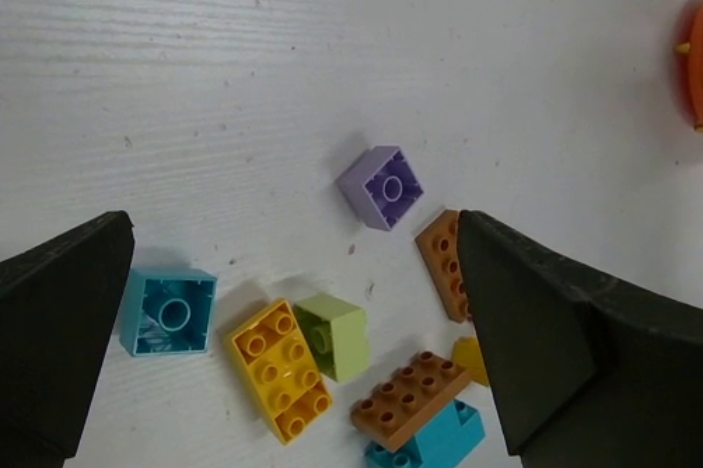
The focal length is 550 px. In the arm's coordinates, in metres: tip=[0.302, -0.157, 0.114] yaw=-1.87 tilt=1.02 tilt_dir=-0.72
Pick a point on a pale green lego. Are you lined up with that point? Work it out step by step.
Pale green lego: pixel (331, 322)
Where the gripper would land if it went straight down: (165, 203)
Offset right in the image ≈ 0.069 m
Offset up in the image ≈ -0.057 m
Image right, in the arm's axes = (cos(yaw), sin(yaw)) = (cos(-1.87), sin(-1.87)) = (-0.295, -0.956)
Image up, in the arm's axes = (-sin(yaw), cos(yaw)) = (0.956, -0.295)
Move = offset right × image right + offset up × image up = 0.069 × (-0.295, -0.956) + (-0.057) × (0.956, -0.295) = (-0.075, -0.049) m
New position = tip + move = (0.302, -0.157) + (-0.075, -0.049) = (0.227, -0.206) m
Distance to move = √((-0.075)² + (-0.049)²) = 0.090 m
Lined up (within 0.02 m)? 0.090 ≥ 0.02, so no
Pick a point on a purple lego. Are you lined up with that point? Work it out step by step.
Purple lego: pixel (381, 187)
Where the gripper would land if it went straight down: (165, 203)
Offset right in the image ≈ 0.104 m
Offset up in the image ≈ 0.005 m
Image right, in the arm's axes = (cos(yaw), sin(yaw)) = (cos(-1.87), sin(-1.87)) = (-0.295, -0.956)
Image up, in the arm's axes = (-sin(yaw), cos(yaw)) = (0.956, -0.295)
Move = offset right × image right + offset up × image up = 0.104 × (-0.295, -0.956) + 0.005 × (0.956, -0.295) = (-0.026, -0.101) m
New position = tip + move = (0.302, -0.157) + (-0.026, -0.101) = (0.276, -0.258) m
Distance to move = √((-0.026)² + (-0.101)²) = 0.104 m
Lined up (within 0.02 m)? 0.104 ≥ 0.02, so no
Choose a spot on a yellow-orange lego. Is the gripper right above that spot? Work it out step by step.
Yellow-orange lego: pixel (275, 365)
Where the gripper would land if it went straight down: (165, 203)
Offset right in the image ≈ 0.045 m
Offset up in the image ≈ -0.074 m
Image right, in the arm's axes = (cos(yaw), sin(yaw)) = (cos(-1.87), sin(-1.87)) = (-0.295, -0.956)
Image up, in the arm's axes = (-sin(yaw), cos(yaw)) = (0.956, -0.295)
Move = offset right × image right + offset up × image up = 0.045 × (-0.295, -0.956) + (-0.074) × (0.956, -0.295) = (-0.084, -0.021) m
New position = tip + move = (0.302, -0.157) + (-0.084, -0.021) = (0.218, -0.178) m
Distance to move = √((-0.084)² + (-0.021)²) = 0.087 m
Lined up (within 0.02 m)? 0.087 ≥ 0.02, so no
